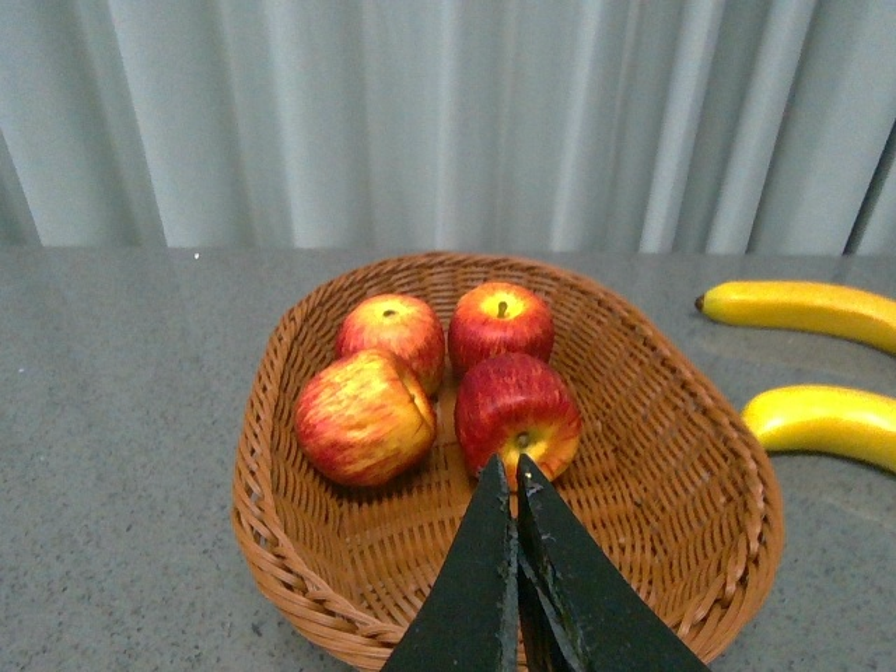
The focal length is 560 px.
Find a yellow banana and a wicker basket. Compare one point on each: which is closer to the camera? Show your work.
Yellow banana: at (826, 419), depth ≈ 33.4 cm
Wicker basket: at (669, 482), depth ≈ 28.4 cm
Compare the depths: 28.4 < 33.4
Closer: wicker basket
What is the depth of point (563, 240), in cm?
64.3
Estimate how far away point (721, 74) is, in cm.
57.8
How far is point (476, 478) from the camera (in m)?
0.311
